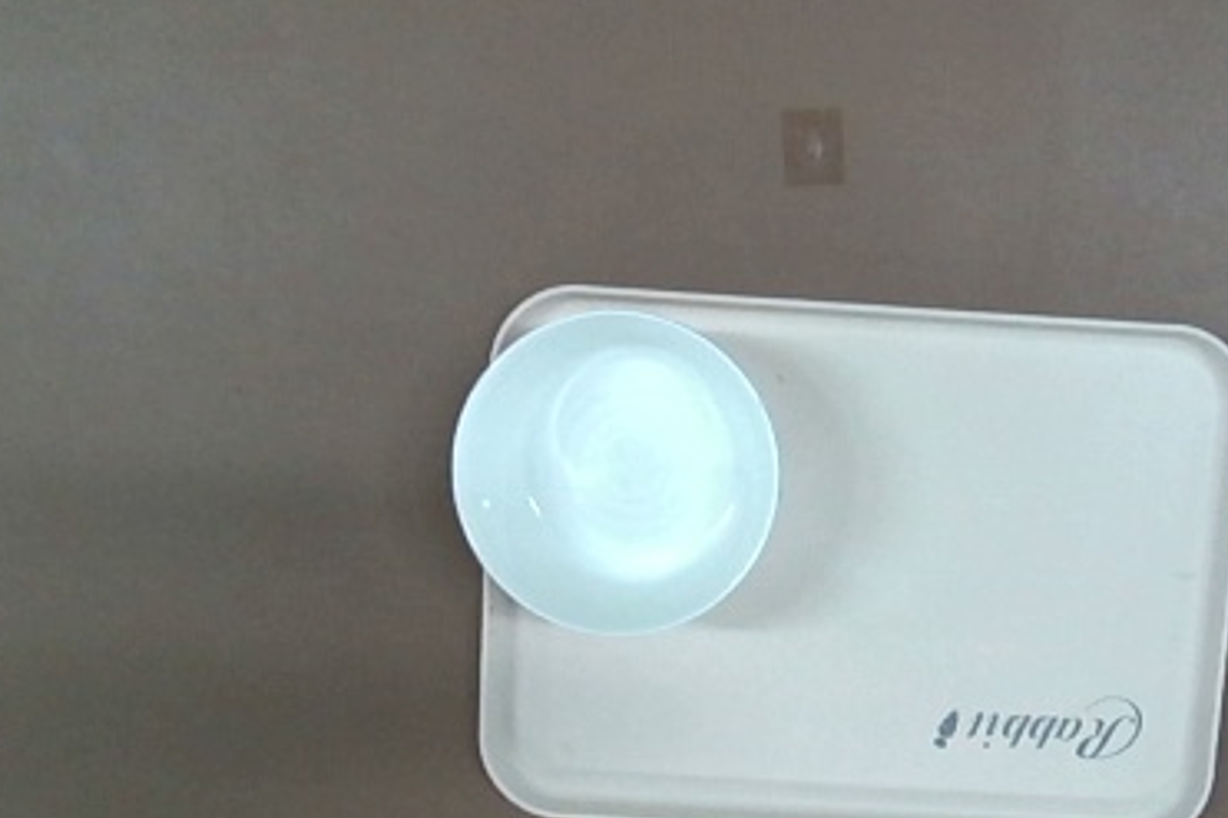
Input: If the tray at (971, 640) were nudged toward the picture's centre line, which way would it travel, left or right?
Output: Left.
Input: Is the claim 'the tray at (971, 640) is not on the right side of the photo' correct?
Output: No.
